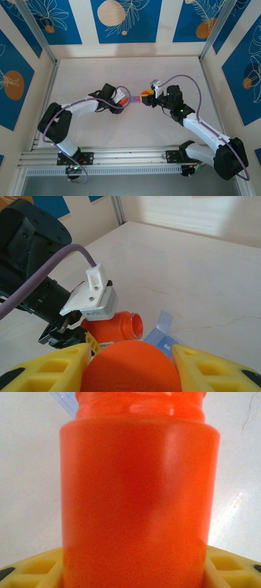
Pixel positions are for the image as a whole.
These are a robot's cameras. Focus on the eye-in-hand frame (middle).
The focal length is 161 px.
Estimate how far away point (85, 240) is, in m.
0.773
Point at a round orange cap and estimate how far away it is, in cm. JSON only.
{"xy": [130, 367], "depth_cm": 7.9}
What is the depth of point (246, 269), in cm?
39.5
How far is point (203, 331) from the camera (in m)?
0.312
